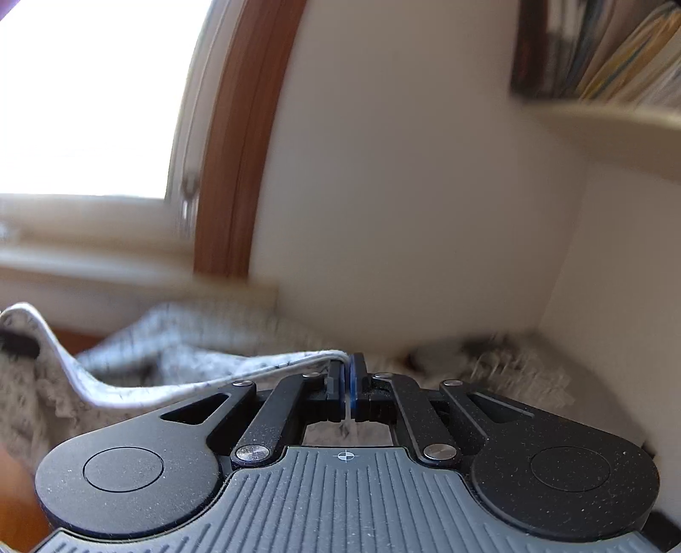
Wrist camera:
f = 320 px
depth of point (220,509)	4 cm
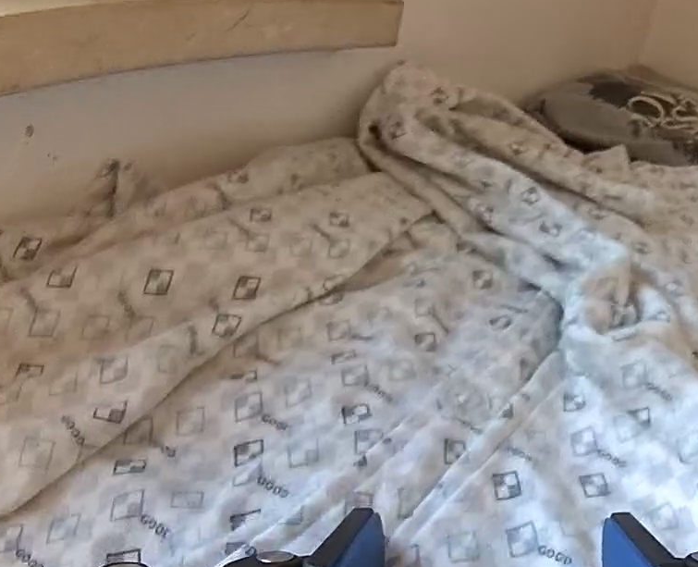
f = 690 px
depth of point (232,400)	20 cm
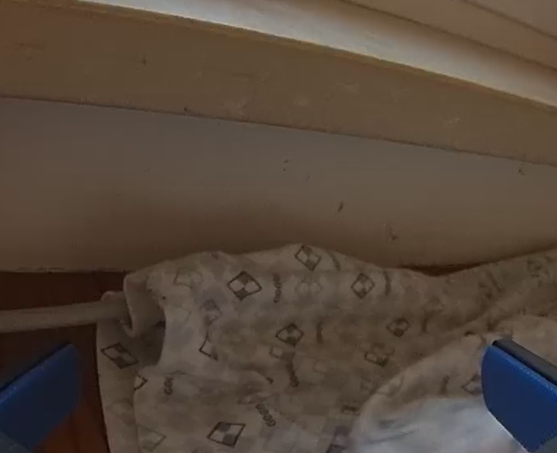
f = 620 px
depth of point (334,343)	22 cm
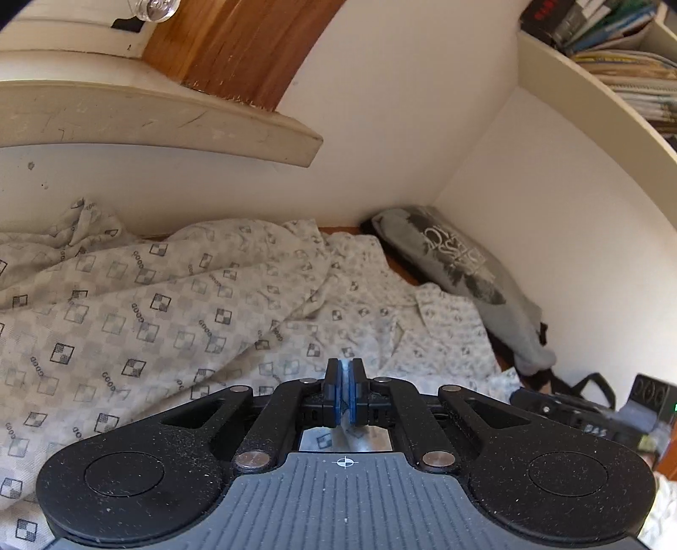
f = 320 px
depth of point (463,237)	56 cm
